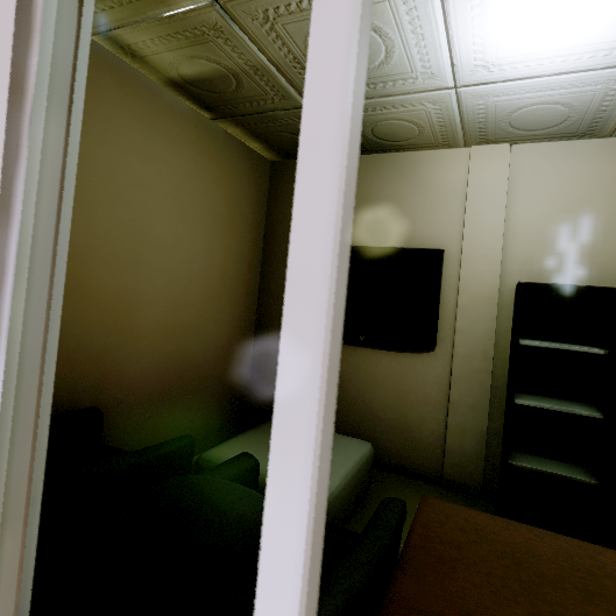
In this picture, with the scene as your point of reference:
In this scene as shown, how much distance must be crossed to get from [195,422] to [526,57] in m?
3.40

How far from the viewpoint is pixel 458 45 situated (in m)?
1.80

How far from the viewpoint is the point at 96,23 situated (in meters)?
2.01

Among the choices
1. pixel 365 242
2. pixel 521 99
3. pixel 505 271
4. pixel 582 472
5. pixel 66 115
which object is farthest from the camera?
pixel 365 242

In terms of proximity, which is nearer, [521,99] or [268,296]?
[521,99]

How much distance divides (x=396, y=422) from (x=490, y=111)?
8.19ft

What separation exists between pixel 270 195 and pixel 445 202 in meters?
1.75

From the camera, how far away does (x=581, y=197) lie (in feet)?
8.52

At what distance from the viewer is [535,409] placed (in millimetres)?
2703

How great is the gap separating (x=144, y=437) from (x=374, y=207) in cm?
260

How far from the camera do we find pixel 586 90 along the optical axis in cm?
202

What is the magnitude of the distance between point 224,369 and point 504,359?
2.41m

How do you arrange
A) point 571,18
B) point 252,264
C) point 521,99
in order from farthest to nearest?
point 252,264 → point 521,99 → point 571,18

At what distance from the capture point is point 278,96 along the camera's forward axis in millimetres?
2515

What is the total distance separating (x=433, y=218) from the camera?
3.08 metres

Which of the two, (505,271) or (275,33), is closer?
(275,33)

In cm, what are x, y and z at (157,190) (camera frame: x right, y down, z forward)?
(-104, -83, 265)

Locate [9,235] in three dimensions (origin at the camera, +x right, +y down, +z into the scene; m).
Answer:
(-0.46, -0.11, 0.61)

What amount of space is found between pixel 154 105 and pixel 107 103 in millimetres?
354

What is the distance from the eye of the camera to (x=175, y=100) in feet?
8.83

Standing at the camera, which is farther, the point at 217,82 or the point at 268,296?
the point at 268,296

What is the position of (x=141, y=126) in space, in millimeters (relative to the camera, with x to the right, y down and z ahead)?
(-1090, -1204, 2481)

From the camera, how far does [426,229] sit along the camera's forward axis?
10.2 feet
